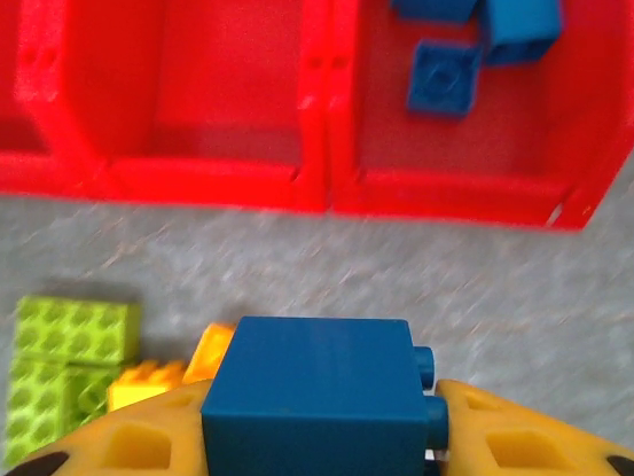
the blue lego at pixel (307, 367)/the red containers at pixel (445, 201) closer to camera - the blue lego
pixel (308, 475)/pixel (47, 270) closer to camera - pixel (308, 475)
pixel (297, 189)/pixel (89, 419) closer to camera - pixel (297, 189)
